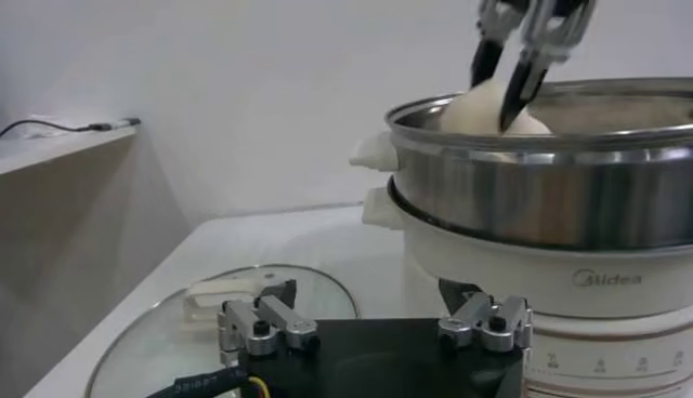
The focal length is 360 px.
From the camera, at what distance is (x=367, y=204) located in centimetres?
37.6

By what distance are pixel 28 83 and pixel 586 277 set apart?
91.8 cm

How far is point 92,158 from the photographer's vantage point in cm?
71.0

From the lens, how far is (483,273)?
265 millimetres

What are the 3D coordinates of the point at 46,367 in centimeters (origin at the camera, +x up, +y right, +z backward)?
(-43.4, -80.1, -92.9)

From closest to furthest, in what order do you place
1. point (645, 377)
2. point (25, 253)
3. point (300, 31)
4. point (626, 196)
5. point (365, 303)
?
point (626, 196) → point (645, 377) → point (365, 303) → point (300, 31) → point (25, 253)

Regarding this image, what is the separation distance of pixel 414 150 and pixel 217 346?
11.97 inches

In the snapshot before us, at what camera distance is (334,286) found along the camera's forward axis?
1.537 ft

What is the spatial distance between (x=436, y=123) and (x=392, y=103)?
257 millimetres

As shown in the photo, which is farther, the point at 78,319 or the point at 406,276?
the point at 78,319

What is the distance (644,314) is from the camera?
235 mm

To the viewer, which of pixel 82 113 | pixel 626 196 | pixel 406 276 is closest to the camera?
pixel 626 196

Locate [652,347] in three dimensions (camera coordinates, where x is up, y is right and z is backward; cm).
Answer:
(-10.0, 20.7, -24.1)

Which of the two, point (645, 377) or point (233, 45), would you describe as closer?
point (645, 377)

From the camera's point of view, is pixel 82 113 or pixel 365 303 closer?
pixel 365 303

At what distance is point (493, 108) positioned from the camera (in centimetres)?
30.5

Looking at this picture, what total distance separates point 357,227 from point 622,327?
1.399 ft

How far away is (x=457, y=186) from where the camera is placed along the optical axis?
249 millimetres

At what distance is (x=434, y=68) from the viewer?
0.63m

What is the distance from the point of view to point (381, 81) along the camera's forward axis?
639 mm

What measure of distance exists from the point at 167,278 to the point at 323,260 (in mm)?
243

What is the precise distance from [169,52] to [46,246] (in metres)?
0.53

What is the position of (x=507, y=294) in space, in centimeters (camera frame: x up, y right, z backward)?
(-6.8, 11.6, -26.1)
